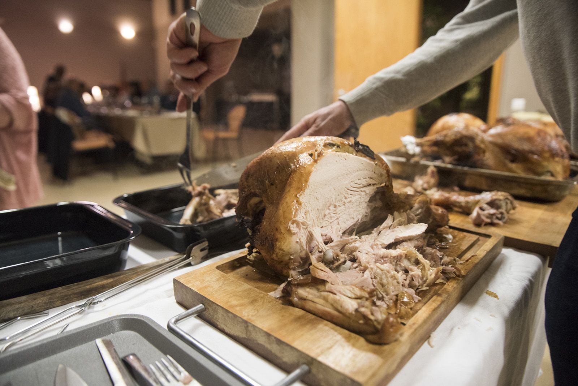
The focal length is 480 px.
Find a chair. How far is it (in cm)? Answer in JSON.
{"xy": [87, 137], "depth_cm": 460.3}
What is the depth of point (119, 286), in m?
1.011
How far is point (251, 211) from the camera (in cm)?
107.9
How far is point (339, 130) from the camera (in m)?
1.367
